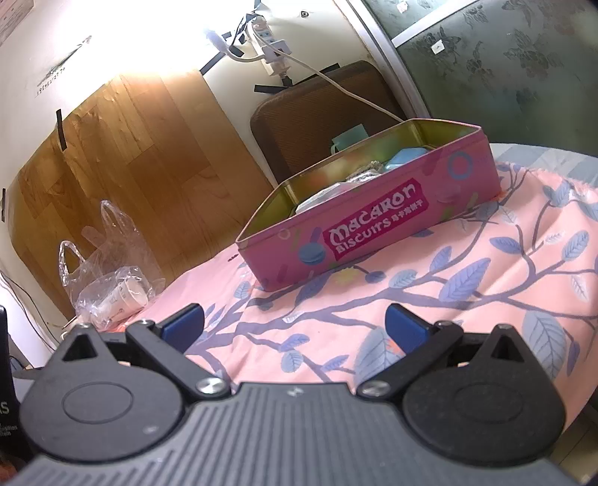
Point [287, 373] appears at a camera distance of 19 cm.
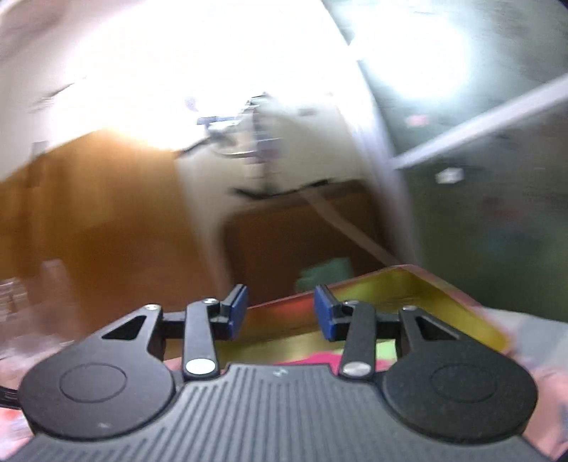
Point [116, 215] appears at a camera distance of 47 cm.
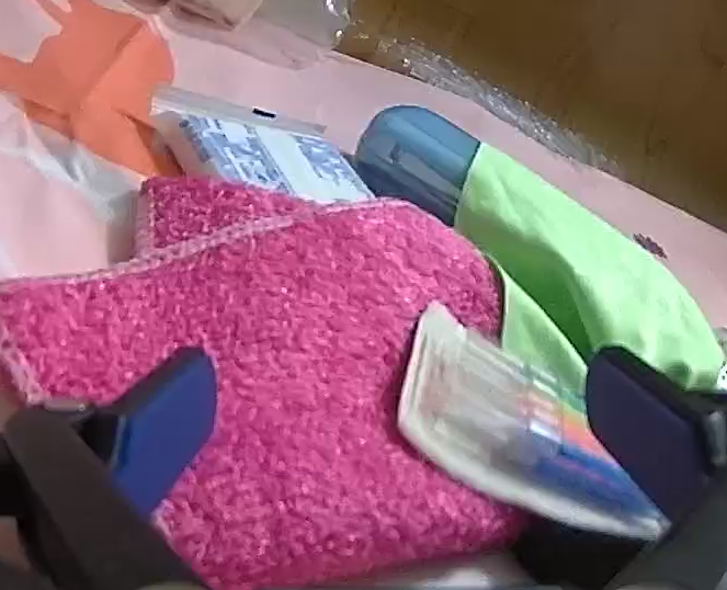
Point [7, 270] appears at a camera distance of 18 cm.
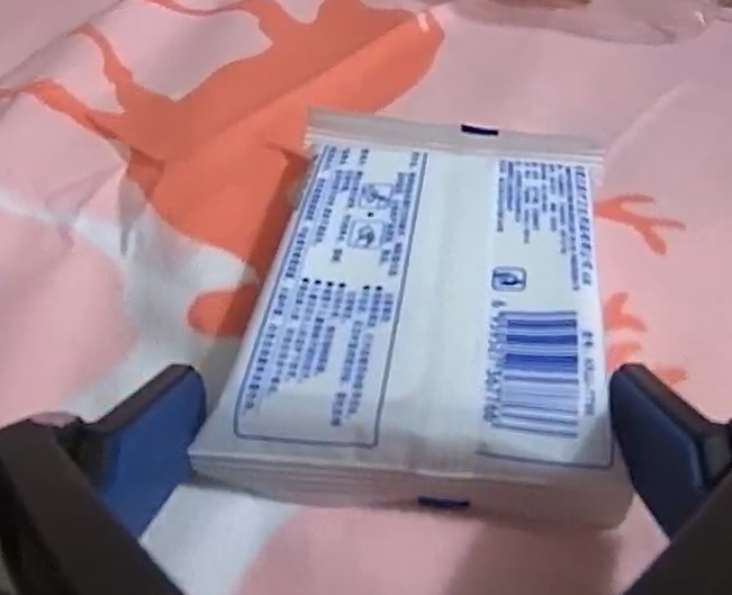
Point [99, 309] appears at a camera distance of 18 cm.
